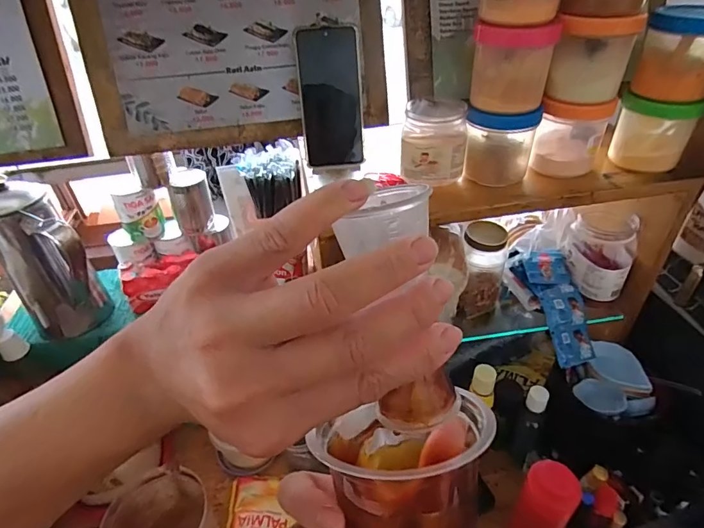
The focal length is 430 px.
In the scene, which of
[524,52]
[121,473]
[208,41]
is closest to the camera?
[524,52]

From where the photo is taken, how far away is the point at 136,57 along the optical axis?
506 mm

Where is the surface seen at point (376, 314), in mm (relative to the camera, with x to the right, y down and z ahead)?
(9, 19, 163)

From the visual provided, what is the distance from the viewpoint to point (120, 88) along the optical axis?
1.678 ft

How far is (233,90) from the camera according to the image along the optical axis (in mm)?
532

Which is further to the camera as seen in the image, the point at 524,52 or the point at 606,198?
the point at 606,198

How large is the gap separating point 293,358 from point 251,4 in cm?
49.7

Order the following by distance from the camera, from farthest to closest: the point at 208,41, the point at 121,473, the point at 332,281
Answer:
1. the point at 121,473
2. the point at 208,41
3. the point at 332,281

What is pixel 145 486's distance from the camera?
0.658 m

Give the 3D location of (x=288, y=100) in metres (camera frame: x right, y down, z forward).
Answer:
(-0.080, -0.206, 0.547)

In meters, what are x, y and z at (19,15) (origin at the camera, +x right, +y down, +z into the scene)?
(-0.362, -0.271, 0.472)

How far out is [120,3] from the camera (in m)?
0.487

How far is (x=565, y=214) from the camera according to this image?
2.388 feet

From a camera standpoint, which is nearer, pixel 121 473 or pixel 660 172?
pixel 660 172

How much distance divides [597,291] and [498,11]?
1.453 feet

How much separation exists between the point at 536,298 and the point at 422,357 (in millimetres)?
594

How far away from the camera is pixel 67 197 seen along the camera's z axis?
7.781 ft

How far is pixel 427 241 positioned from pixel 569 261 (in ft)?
2.078

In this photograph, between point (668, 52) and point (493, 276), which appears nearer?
point (668, 52)

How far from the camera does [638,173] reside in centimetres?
56.9

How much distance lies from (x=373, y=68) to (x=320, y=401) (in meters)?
0.495

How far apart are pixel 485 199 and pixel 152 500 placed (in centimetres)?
66.5

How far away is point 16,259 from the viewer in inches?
27.20
